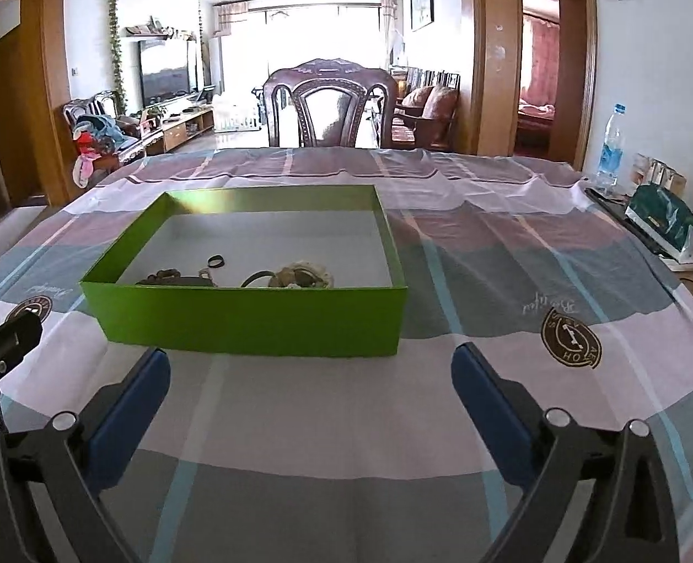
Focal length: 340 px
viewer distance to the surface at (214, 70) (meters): 4.70
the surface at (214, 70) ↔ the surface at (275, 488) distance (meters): 6.26
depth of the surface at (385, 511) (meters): 0.18
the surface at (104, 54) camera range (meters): 2.39
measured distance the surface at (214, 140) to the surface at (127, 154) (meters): 1.67
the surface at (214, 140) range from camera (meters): 4.01
